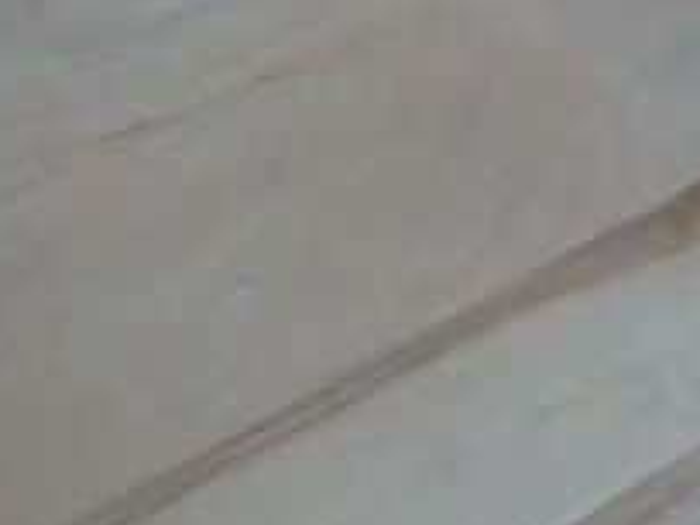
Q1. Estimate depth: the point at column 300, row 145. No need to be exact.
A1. 0.17m

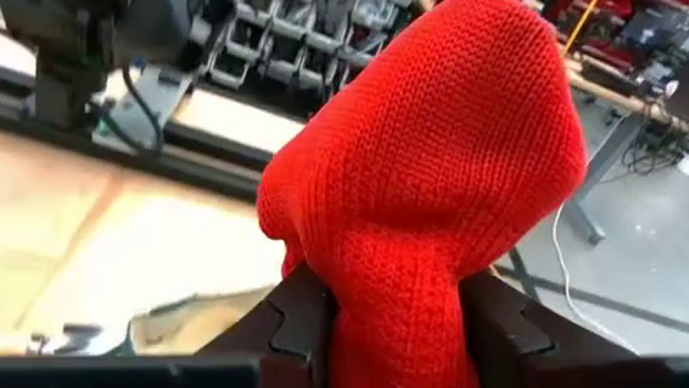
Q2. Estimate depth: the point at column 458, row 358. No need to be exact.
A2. 0.08m

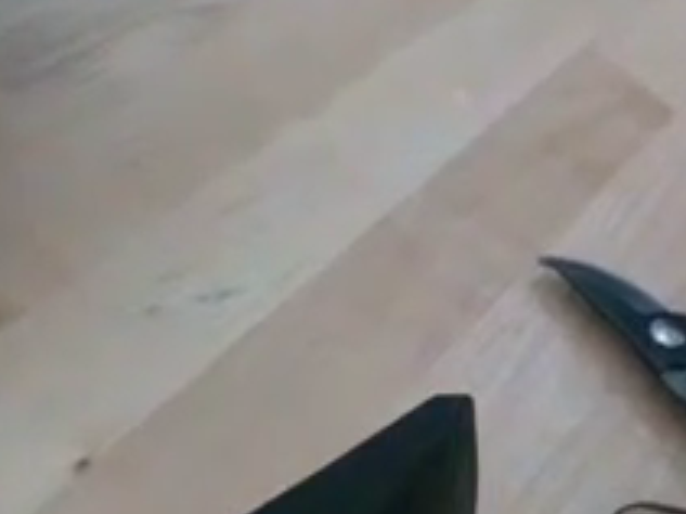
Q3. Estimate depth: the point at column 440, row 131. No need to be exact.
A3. 0.39m

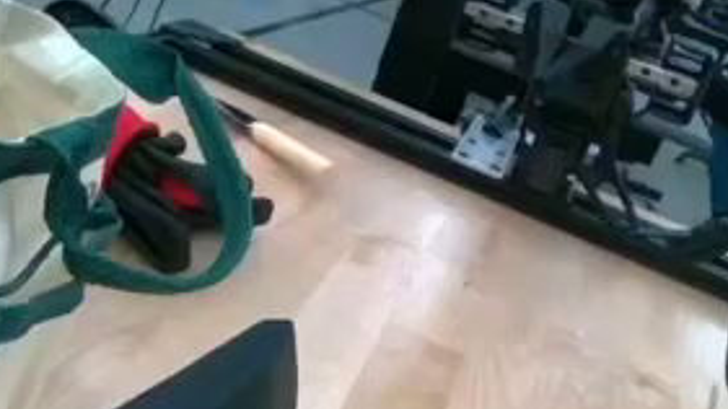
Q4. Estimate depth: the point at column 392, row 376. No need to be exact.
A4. 0.44m

